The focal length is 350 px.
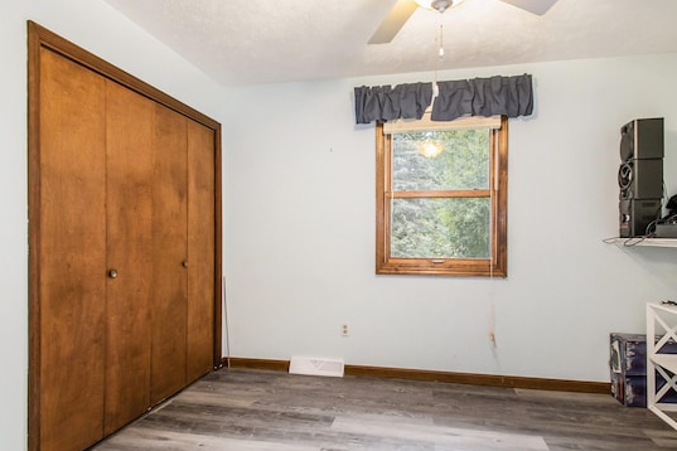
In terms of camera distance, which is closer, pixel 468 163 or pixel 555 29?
pixel 555 29

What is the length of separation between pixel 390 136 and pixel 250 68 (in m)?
1.28

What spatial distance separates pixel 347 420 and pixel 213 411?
3.03 feet

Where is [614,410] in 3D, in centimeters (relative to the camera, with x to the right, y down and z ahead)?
(189, 127, 231)

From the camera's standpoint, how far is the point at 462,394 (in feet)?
8.42

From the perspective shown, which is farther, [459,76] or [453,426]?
[459,76]

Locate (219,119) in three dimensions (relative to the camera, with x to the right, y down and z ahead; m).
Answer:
(-1.08, -0.97, 3.20)

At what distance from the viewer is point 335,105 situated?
120 inches

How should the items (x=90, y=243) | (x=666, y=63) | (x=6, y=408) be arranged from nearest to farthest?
(x=6, y=408) < (x=90, y=243) < (x=666, y=63)

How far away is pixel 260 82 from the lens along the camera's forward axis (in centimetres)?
314

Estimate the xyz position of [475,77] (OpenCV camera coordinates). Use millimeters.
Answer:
(1105, -1187, 2775)

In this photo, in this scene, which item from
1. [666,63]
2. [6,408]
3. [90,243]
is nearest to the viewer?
[6,408]

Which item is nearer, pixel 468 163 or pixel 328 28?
pixel 328 28

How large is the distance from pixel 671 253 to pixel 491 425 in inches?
73.0

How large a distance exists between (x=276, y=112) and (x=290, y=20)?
1.05 m

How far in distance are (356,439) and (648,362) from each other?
2.04m

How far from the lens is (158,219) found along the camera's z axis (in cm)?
244

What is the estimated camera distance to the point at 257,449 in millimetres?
1935

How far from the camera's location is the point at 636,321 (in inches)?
101

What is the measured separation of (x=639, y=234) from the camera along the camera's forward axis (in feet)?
7.62

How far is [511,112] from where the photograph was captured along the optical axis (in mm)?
2678

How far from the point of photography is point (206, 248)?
3.01 metres

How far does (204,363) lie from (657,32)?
4.12 m
